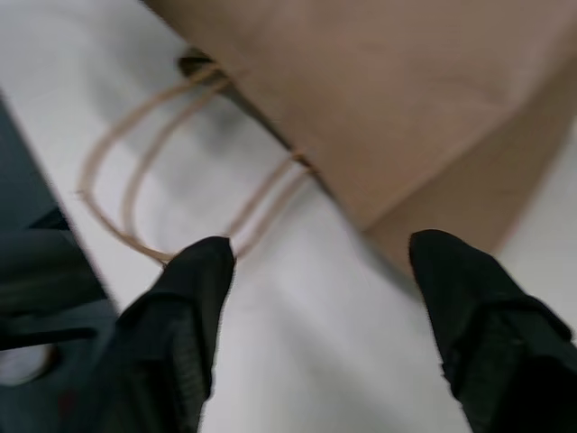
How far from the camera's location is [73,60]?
0.843 feet

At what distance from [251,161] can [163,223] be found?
60 millimetres

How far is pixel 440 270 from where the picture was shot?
3.27 inches

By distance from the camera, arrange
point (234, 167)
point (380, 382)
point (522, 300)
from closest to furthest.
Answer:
point (522, 300) < point (380, 382) < point (234, 167)

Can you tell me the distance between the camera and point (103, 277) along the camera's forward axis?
0.611ft

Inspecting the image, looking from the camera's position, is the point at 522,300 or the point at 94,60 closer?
the point at 522,300

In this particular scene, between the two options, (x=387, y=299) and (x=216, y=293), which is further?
(x=387, y=299)

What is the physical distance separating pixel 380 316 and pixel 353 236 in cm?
4.1

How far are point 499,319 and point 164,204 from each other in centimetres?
17.4

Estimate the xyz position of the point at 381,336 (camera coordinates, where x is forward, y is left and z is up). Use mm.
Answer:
(163, -45, -55)

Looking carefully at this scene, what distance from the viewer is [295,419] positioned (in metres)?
0.15

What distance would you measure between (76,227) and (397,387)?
0.18 meters

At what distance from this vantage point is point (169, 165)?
0.21m

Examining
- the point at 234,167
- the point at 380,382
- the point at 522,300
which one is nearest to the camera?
the point at 522,300

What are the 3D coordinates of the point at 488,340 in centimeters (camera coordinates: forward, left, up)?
(6.5, -3.8, -2.3)

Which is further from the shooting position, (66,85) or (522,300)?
(66,85)

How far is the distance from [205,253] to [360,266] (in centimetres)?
10.5

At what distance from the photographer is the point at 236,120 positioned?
21.7cm

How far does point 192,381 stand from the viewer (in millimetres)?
68

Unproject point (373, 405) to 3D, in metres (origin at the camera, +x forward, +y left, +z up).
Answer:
(0.150, -0.038, -0.080)

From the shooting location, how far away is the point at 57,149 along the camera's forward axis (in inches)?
8.85

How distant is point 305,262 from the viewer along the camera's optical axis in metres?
0.18

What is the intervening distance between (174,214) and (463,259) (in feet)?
0.51
